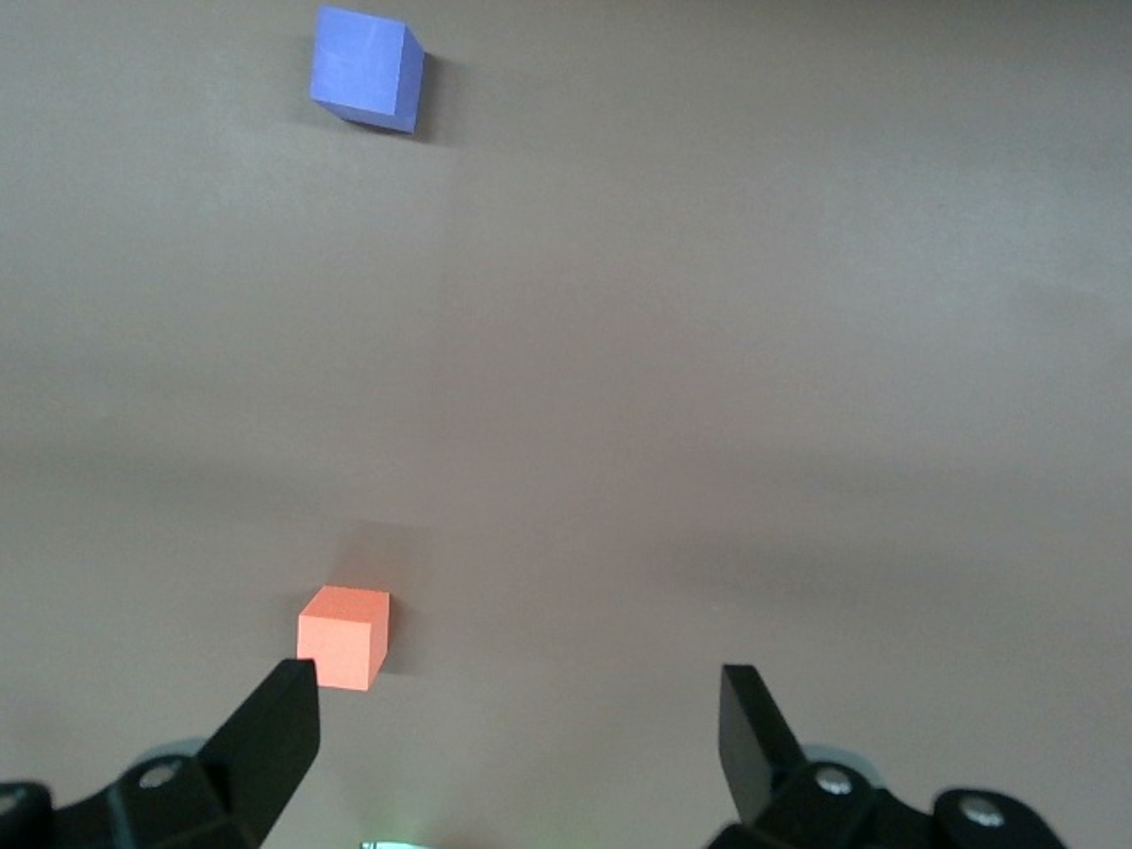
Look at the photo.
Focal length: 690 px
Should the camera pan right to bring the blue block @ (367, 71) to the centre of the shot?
no
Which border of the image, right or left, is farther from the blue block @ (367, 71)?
right
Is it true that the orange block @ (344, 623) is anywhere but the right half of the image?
yes
